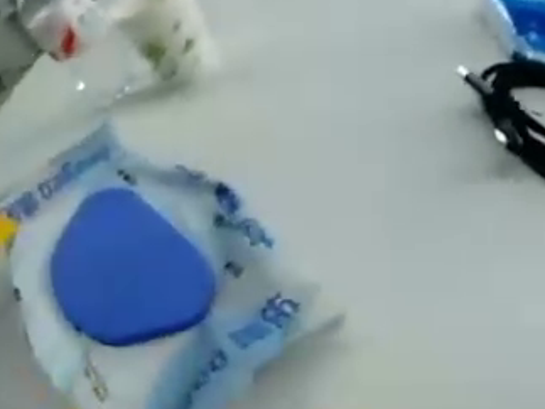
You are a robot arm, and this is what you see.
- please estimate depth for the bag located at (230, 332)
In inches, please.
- 5.3 inches
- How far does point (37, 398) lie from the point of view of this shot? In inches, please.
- 5.7 inches
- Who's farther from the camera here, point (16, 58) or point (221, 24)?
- Point (16, 58)
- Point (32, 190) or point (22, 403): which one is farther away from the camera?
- Point (32, 190)
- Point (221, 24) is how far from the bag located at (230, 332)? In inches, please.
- 12.2 inches
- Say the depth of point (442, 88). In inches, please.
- 8.0 inches
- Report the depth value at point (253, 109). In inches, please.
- 9.1 inches
